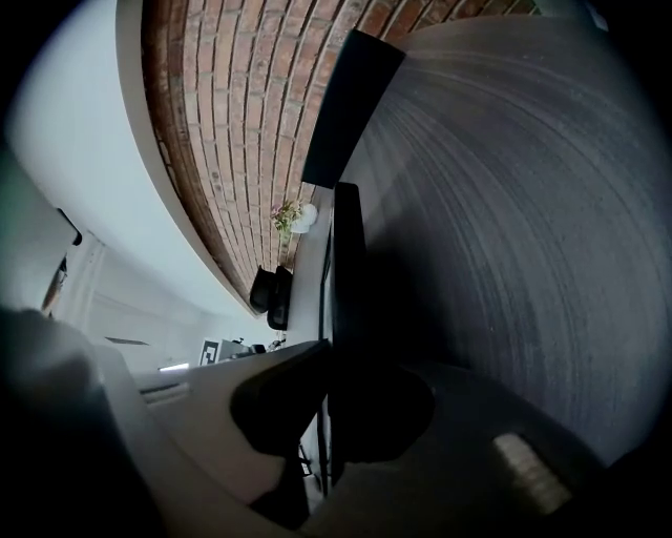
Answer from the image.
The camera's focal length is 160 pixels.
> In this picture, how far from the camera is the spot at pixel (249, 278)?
61.2 inches
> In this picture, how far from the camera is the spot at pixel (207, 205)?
25.9 inches
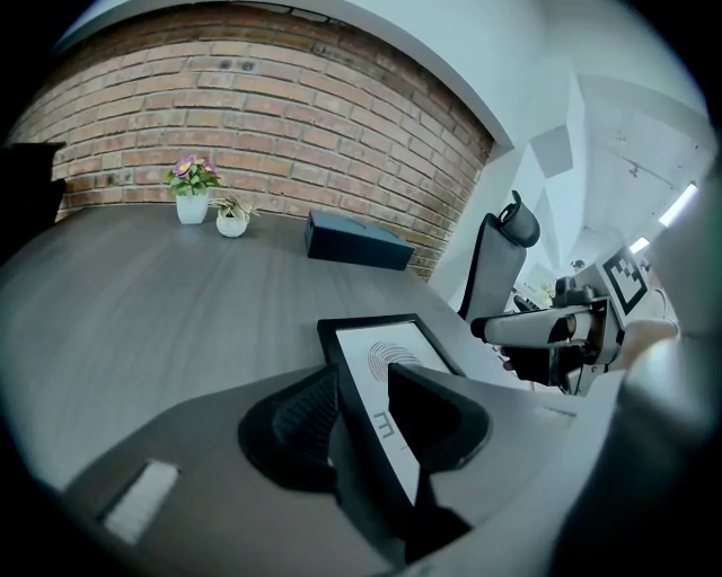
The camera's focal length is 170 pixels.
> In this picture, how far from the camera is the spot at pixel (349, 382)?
5.2 inches
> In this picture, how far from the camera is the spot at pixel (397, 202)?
25.1 inches
